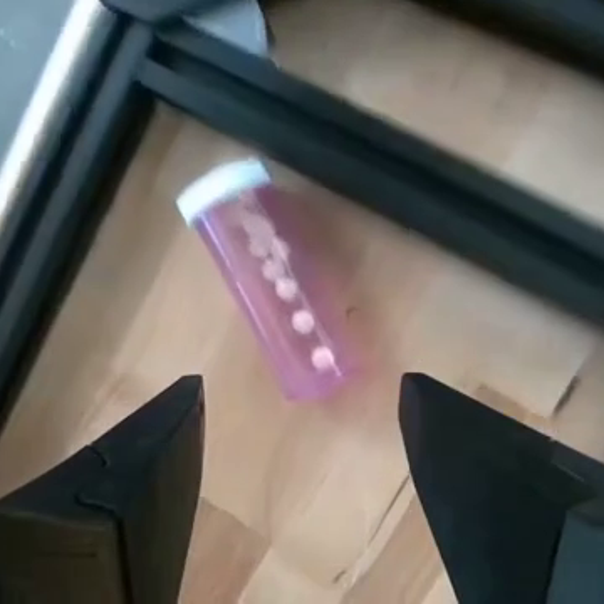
From the white cap at (239, 175), is the gripper toward the left or right edge of the image? Answer: right
Do your fingertips sit left of the pink bottle? Return a boolean. Answer: False
Does pushing the gripper 3 centimeters ahead make its fingertips undershoot the pink bottle? Return a boolean. Answer: True
